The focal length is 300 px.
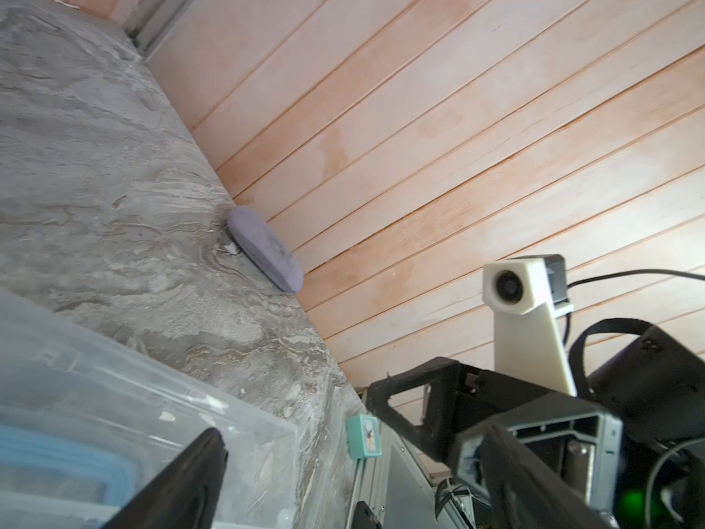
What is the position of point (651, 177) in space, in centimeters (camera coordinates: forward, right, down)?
(43.3, 43.4, -11.7)

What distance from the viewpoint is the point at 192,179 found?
1.424 ft

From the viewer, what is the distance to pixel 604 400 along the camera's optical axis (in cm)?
20.3

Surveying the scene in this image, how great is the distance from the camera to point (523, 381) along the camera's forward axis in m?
0.181

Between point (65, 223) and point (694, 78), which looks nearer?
point (65, 223)

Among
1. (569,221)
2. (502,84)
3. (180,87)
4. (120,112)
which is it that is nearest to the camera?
(120,112)

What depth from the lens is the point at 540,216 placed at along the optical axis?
479 millimetres

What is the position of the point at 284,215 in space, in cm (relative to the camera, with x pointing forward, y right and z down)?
(56.3, -12.9, -8.5)

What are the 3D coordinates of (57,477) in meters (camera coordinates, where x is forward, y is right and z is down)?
(0.201, -0.206, 0.139)

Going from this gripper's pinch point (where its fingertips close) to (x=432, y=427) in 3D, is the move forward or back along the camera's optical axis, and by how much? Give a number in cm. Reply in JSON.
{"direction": "forward", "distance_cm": 11.7}

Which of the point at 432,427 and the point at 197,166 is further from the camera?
the point at 197,166

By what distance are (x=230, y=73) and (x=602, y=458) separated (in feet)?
2.002

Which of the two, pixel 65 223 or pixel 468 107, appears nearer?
pixel 65 223

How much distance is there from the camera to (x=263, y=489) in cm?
32.8

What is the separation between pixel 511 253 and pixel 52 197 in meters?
0.597

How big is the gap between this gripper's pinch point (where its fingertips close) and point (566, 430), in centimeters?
11.5

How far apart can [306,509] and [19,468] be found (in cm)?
29.1

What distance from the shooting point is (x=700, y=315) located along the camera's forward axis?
479 mm

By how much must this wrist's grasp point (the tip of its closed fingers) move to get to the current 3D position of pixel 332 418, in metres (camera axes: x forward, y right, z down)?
(0.391, -0.033, 0.185)

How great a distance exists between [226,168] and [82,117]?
234mm

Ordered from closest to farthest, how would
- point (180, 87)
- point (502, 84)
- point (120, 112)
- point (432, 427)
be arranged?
point (432, 427) → point (120, 112) → point (502, 84) → point (180, 87)

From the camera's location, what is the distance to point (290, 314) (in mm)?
502

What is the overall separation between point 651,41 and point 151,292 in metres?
0.665

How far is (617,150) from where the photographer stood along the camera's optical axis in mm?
430

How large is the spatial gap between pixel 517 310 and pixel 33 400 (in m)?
0.340

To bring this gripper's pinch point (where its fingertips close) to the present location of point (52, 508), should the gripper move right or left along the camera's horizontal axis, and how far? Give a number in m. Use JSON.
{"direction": "left", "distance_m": 0.201}

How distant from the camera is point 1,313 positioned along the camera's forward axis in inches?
8.38
